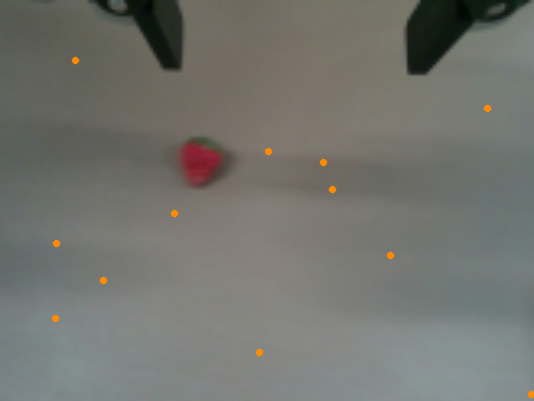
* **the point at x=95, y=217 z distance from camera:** 28 cm
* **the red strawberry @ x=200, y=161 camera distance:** 29 cm
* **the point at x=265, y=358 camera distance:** 26 cm
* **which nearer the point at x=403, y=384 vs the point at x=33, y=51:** the point at x=403, y=384
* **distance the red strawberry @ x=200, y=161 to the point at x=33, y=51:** 18 cm
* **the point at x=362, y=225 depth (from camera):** 30 cm
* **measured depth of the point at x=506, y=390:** 27 cm
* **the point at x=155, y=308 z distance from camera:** 26 cm
